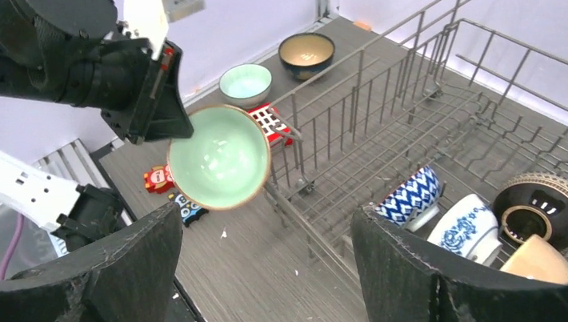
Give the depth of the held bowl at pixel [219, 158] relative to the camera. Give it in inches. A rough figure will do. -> 17 in.
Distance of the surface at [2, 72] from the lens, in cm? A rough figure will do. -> 23 cm.
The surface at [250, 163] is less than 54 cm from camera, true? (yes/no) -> Yes.
